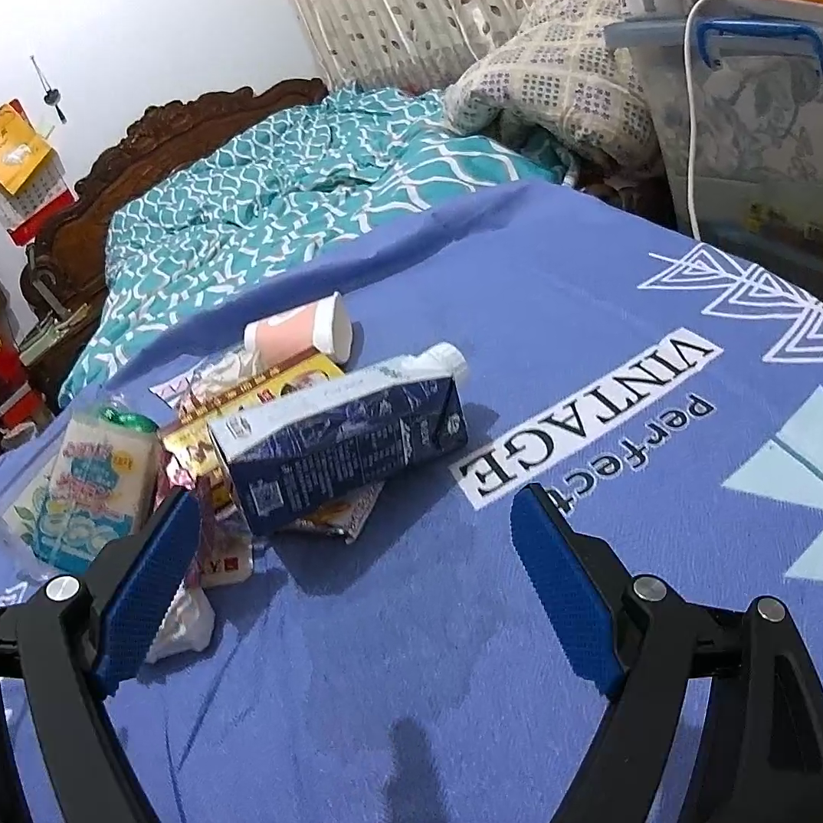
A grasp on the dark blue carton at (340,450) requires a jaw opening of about 0.053 m.
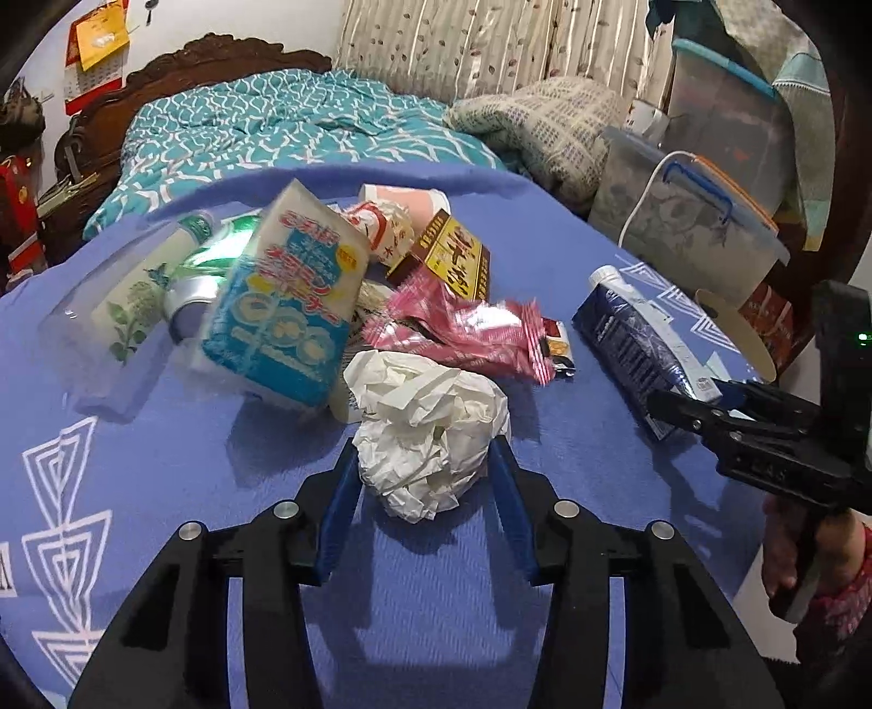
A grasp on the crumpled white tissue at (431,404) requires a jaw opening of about 0.060 m.
